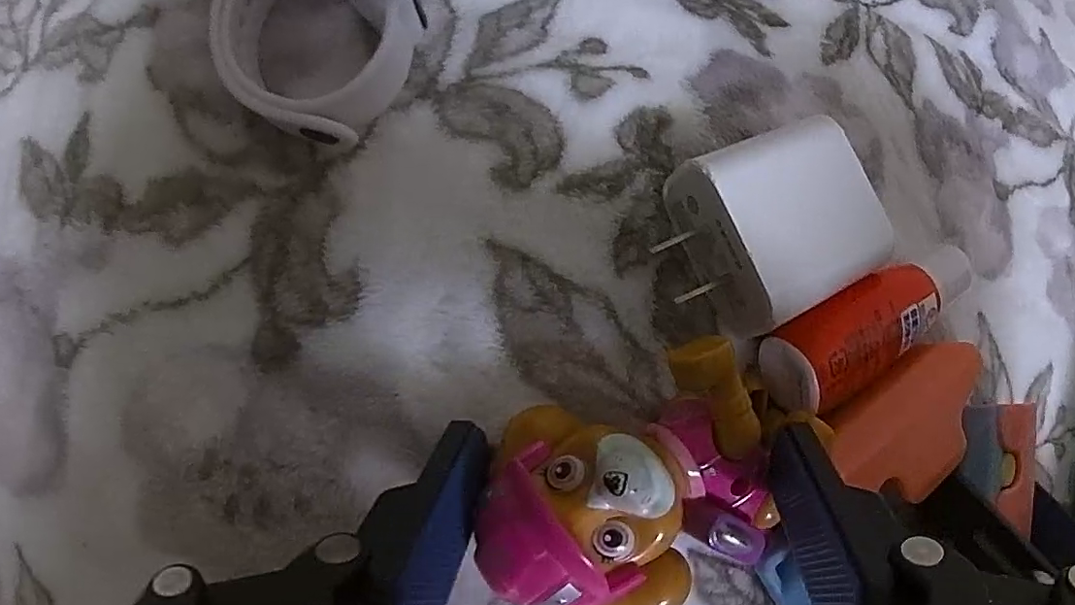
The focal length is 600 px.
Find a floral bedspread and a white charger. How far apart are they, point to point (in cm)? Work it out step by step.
Floral bedspread: at (140, 330), depth ≈ 10.0 cm
White charger: at (782, 220), depth ≈ 12.4 cm
Gap in the image plane ≈ 14.3 cm
Depth gap = 12.4 − 10.0 = 2.4 cm
Straight-line distance = √(gap in the image plane² + depth gap²) = √(14.3² + 2.4²) = 14.5 cm
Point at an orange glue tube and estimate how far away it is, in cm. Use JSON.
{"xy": [835, 348], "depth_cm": 12.7}
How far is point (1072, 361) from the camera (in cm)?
18.7
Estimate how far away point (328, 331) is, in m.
0.12
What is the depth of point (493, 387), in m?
0.12
